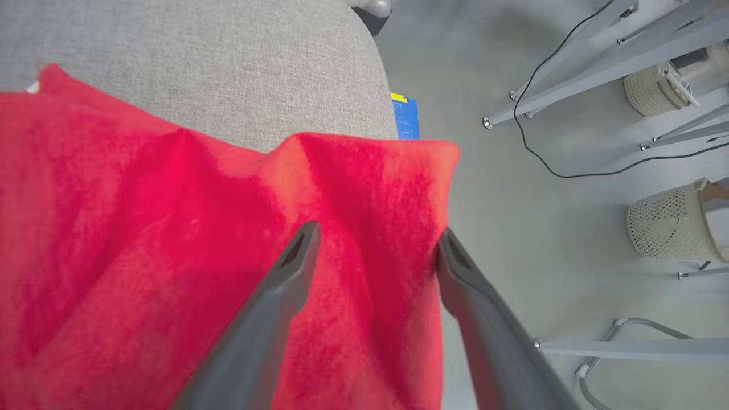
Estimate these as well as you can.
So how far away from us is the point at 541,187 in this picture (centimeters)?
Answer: 106.9 centimeters
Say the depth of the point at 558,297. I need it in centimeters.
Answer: 93.6 centimeters
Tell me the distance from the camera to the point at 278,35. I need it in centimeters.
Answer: 22.3 centimeters
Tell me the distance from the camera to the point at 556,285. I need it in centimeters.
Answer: 94.5 centimeters
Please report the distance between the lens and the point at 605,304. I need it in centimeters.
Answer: 102.0 centimeters
